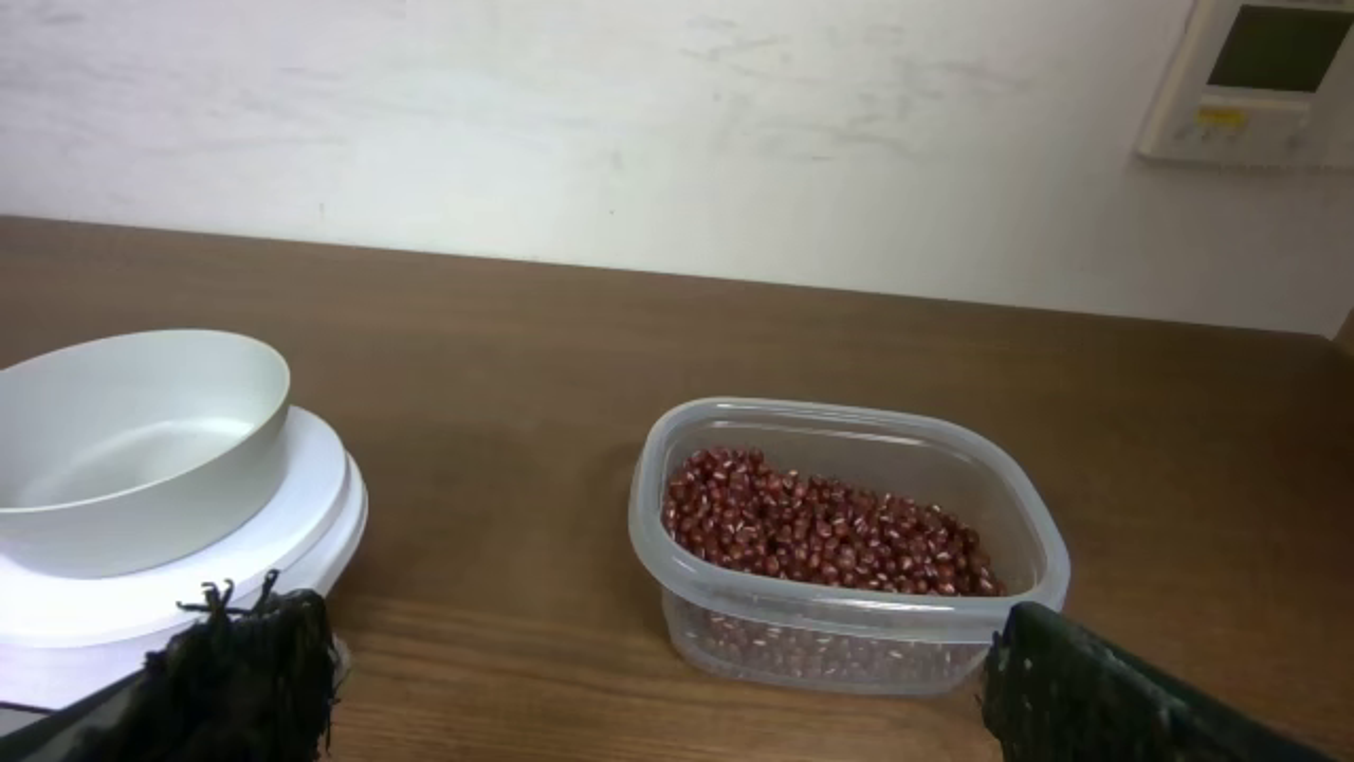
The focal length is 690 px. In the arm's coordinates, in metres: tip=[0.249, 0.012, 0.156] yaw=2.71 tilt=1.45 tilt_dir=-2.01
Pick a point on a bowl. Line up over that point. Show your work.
Bowl: pixel (142, 413)
Spot straight below the gripper: below the image
Offset right in the image: about -0.238 m
Offset up in the image: about 0.195 m
Image right, in the arm's axes = (cos(yaw), sin(yaw)) = (cos(2.71), sin(2.71)) = (-0.908, 0.418)
Image up, in the arm's axes = (-sin(yaw), cos(yaw)) = (-0.418, -0.908)
Move = offset right * image right + offset up * image up = -0.238 * (-0.908, 0.418) + 0.195 * (-0.418, -0.908) = (0.135, -0.277) m
New position = tip + move = (0.249, 0.012) + (0.135, -0.277) = (0.384, -0.265) m
Distance to move = sqrt(0.135^2 + (-0.277)^2) = 0.308 m
Lined up before moving (within 0.02 m)? 0.308 >= 0.02, so no
